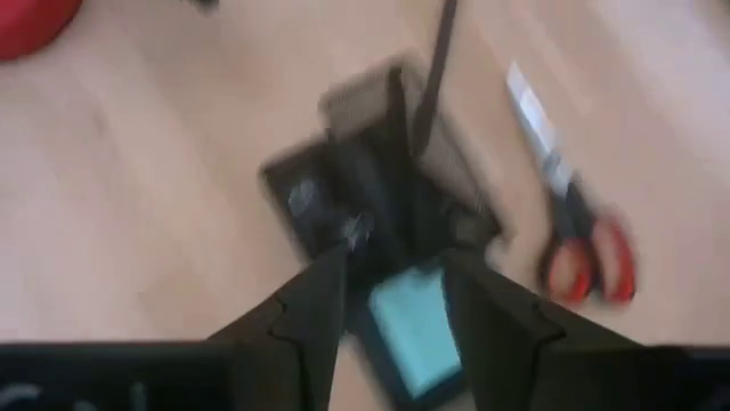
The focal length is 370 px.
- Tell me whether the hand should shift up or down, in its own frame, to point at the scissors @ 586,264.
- down
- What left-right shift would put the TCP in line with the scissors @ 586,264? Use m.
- right 0.16 m
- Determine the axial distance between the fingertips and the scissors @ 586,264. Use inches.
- 6 in
